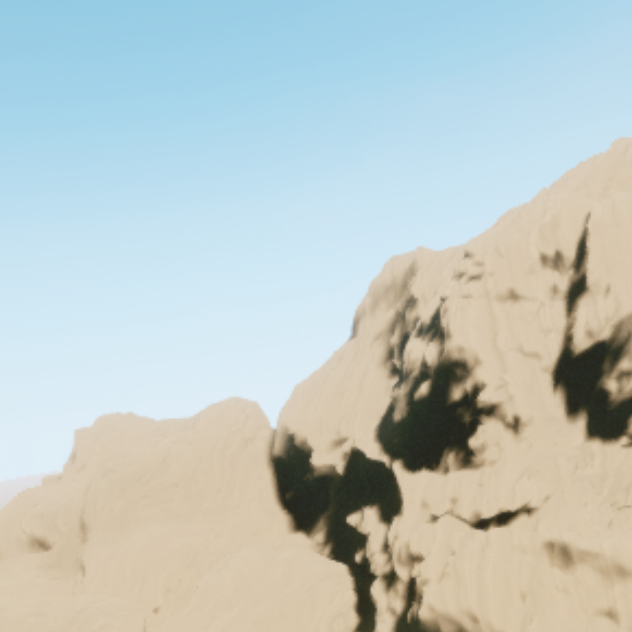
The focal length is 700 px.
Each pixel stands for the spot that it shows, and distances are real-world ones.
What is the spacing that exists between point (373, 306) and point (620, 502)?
32111 mm

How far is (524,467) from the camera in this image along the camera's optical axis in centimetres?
5121

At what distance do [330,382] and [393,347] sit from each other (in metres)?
8.61

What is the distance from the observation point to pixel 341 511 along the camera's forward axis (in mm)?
67798

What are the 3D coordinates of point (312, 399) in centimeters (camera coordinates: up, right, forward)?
(-864, -71, 7325)

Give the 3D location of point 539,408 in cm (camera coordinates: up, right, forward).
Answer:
(-650, 1551, 5224)

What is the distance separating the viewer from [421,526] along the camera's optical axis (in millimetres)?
53283

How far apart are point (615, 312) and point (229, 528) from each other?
42.1m

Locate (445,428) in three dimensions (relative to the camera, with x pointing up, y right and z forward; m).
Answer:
(-8.47, 9.52, 55.16)

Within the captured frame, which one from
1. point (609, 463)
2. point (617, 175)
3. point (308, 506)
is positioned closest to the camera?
point (609, 463)

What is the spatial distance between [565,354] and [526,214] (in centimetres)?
1067

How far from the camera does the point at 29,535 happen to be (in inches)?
2879

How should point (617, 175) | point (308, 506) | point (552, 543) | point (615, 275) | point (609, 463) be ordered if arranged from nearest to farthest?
point (552, 543) < point (615, 275) < point (609, 463) < point (617, 175) < point (308, 506)

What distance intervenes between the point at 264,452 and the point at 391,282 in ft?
76.7

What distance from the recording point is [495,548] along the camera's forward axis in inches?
1903

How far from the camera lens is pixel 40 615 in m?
58.3

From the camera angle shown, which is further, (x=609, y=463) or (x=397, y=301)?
(x=397, y=301)

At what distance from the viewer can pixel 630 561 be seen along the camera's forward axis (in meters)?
45.5

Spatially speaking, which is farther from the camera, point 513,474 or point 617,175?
point 617,175

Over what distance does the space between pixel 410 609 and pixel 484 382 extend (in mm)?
16572

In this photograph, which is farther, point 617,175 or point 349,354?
point 349,354

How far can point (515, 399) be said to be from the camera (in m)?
51.3

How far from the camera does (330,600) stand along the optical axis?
59513mm
